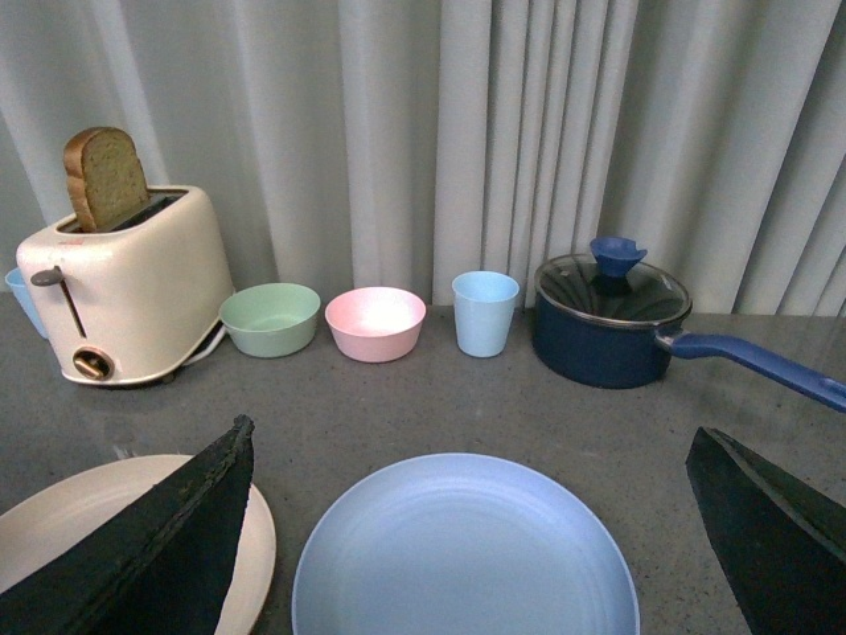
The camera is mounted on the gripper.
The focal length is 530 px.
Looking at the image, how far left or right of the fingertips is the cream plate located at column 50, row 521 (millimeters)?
Around 288mm left.
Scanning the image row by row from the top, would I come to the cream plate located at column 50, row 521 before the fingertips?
No.
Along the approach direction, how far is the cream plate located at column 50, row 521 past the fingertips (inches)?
7.4in in the pointing direction.
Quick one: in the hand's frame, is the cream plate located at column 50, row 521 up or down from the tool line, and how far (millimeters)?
Move 255mm down.
